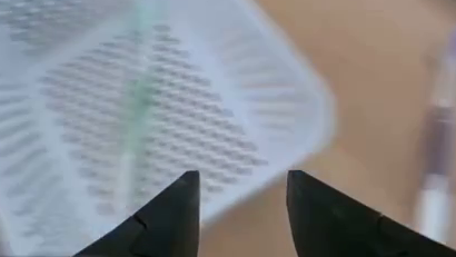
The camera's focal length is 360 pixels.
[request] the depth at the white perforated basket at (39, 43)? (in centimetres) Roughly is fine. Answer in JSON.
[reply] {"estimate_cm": 25}
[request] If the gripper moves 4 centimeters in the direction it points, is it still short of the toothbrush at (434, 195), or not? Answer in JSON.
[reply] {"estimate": true}
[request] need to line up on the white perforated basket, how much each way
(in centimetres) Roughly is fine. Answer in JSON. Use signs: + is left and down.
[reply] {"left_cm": 13, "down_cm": -2}
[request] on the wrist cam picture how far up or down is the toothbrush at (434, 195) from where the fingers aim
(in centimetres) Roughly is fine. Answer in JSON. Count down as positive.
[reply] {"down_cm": 6}
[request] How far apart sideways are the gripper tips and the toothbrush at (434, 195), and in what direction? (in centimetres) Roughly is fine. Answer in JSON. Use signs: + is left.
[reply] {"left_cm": -12}
